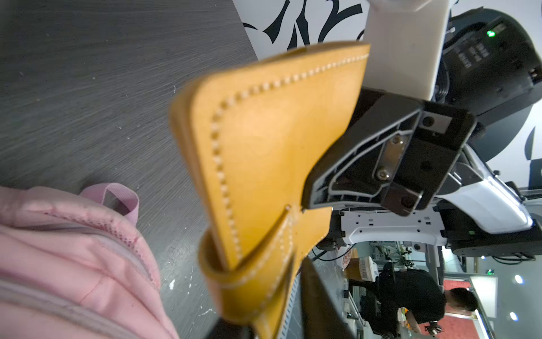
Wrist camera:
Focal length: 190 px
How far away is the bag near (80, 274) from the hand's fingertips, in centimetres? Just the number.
14.7

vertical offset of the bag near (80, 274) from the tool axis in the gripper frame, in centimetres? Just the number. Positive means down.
3.9

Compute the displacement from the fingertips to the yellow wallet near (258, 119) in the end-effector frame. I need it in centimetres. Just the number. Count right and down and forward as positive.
(-0.4, -7.5, -1.5)

